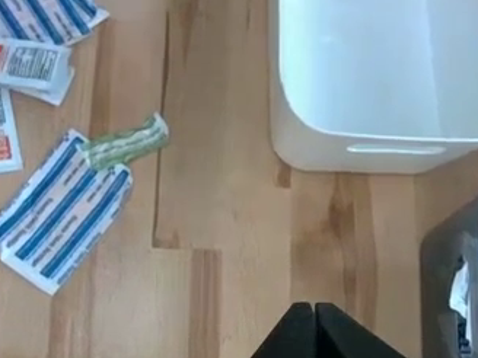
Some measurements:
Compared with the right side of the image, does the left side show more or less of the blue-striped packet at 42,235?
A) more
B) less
A) more
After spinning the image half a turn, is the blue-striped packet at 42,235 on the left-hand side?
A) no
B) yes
A) no
